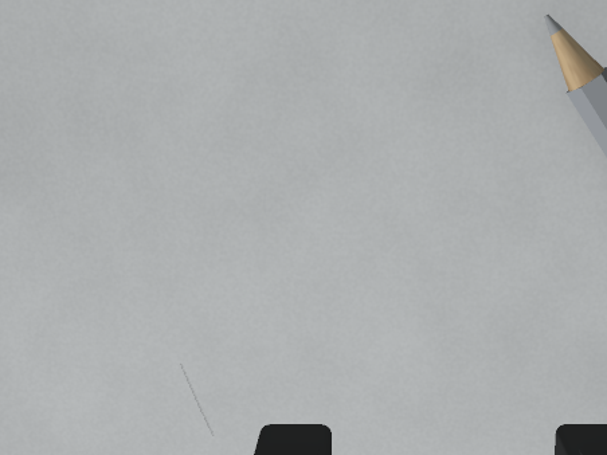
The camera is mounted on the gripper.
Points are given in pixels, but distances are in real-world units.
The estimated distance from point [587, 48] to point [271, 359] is 8.0 centimeters.
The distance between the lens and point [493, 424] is 15.0 centimeters.
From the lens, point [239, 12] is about 13.8 centimeters away.
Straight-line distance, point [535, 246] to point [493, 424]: 3.6 centimeters.
